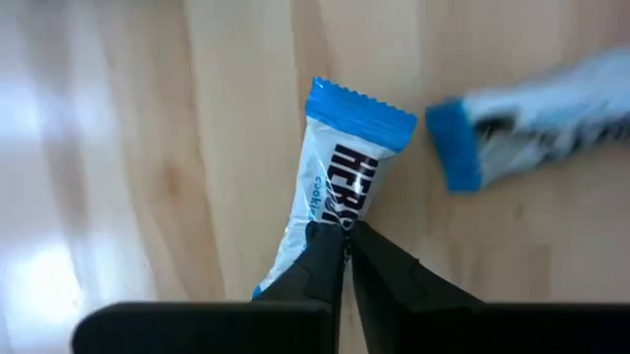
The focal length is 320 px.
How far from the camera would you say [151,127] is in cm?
14.6

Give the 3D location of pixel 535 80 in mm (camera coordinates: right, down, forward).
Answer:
(78, -36, 113)

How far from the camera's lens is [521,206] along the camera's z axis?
0.394 ft

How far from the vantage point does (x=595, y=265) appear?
0.118 m

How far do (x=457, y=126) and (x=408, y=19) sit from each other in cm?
4.6

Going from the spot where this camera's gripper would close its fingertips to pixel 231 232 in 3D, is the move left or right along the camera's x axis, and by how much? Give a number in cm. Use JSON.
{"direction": "left", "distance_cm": 4.9}

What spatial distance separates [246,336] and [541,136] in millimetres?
105

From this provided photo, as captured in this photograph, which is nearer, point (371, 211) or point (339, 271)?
point (339, 271)

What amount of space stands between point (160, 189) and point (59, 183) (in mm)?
59

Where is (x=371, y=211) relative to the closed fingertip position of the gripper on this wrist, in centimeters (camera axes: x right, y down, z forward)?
(1.2, -0.6, 2.2)

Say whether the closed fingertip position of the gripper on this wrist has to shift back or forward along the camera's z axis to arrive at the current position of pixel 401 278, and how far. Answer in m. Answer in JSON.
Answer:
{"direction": "back", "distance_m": 0.043}

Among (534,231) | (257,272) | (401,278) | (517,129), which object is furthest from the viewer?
(257,272)

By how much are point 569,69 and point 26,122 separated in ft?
0.784

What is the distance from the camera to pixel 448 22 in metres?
0.116

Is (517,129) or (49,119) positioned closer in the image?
(517,129)

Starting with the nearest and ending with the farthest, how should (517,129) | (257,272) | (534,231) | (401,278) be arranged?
(401,278), (517,129), (534,231), (257,272)

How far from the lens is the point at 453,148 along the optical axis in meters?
0.112

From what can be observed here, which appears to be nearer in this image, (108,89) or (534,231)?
(534,231)

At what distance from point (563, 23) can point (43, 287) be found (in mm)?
268

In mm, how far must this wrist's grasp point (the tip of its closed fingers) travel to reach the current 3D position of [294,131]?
50

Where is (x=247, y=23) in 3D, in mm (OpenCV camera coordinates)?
(-29, -64, 130)

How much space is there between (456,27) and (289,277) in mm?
107

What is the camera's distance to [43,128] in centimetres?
15.8

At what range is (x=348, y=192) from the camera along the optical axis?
10.0 centimetres

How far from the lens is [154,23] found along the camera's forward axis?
0.454 feet

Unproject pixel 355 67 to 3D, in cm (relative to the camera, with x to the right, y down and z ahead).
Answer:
(1.5, -4.4, 12.5)

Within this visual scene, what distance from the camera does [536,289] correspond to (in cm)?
12.3
